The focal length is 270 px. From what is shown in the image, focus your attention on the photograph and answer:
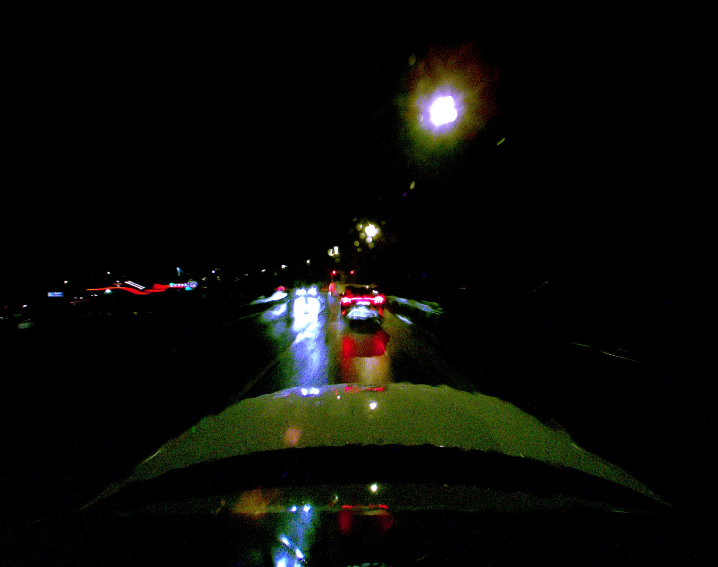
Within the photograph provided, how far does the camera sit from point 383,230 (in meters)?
35.6

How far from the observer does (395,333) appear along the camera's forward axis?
8312 mm

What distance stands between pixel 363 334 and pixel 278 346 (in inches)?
96.2

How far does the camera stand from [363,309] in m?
9.69

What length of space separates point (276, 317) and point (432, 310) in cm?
744

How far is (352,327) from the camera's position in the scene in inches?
368

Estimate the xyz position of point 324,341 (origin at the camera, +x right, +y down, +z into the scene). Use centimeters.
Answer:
(-103, 155, 710)

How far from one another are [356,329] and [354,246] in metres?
32.4

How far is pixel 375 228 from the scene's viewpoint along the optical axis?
35.2 meters

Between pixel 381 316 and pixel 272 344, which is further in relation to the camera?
pixel 381 316

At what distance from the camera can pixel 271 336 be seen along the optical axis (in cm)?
815

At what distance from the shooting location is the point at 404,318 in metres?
11.3

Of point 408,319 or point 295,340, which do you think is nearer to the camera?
point 295,340

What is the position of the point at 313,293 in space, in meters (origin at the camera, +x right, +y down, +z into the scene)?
(-6.59, 1.47, 35.10)

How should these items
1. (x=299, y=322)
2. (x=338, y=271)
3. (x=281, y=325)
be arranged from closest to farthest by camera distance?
1. (x=281, y=325)
2. (x=299, y=322)
3. (x=338, y=271)

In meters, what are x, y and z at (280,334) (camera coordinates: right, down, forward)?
(-2.55, 1.60, 8.23)

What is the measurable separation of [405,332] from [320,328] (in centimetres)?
308

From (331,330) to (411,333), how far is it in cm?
265

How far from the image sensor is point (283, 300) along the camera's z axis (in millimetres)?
25510

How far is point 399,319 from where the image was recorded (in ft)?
36.6

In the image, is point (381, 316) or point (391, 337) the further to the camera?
point (381, 316)

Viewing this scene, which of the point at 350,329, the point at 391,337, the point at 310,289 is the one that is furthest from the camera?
the point at 310,289

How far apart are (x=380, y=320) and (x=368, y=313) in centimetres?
50
